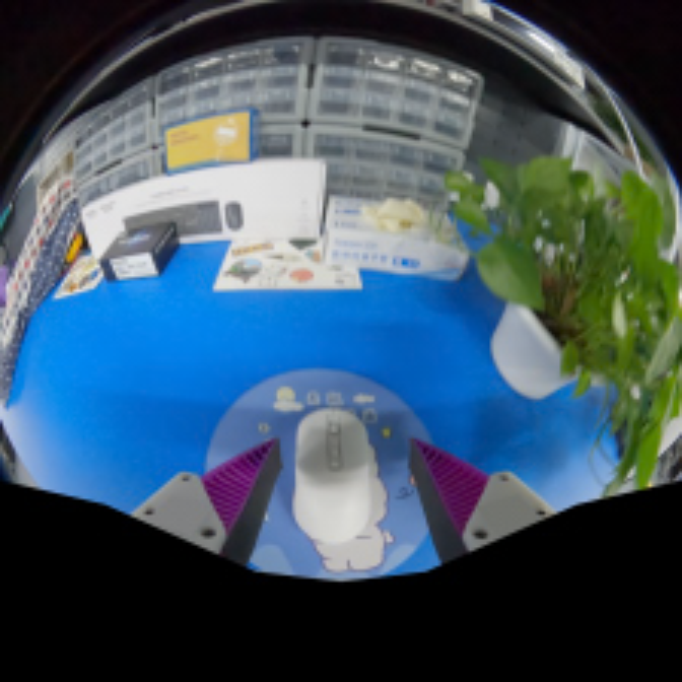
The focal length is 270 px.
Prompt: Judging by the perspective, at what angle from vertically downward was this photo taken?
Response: around 38°

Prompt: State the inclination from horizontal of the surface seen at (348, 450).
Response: around 11°

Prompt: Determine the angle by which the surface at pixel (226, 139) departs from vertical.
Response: around 1°

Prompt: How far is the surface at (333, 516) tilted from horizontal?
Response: around 37°

